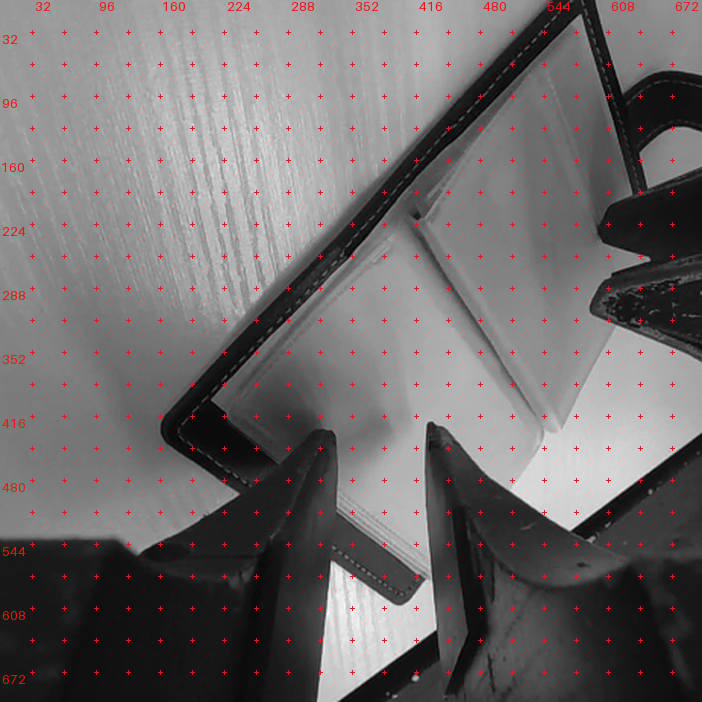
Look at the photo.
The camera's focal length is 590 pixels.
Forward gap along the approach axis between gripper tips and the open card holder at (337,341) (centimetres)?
1.4cm.
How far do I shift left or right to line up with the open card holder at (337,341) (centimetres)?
Left 1.0cm.
